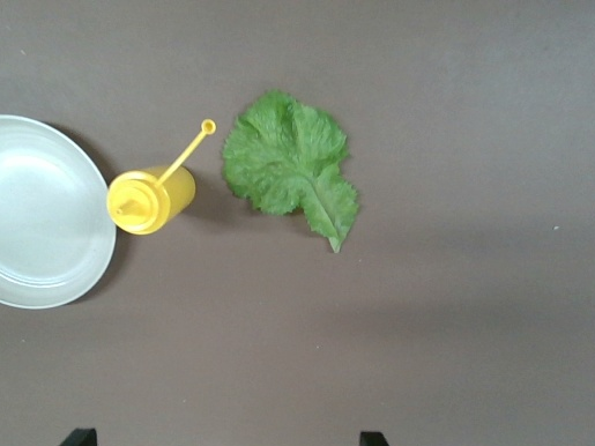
Which direction in the picture, left or right, would the yellow squeeze bottle near (x=147, y=197) travel if it were pushed directly toward the gripper? right
If the lettuce leaf tows the yellow squeeze bottle near (x=147, y=197) behind it, which way is the pair heading in the image, left or right? right
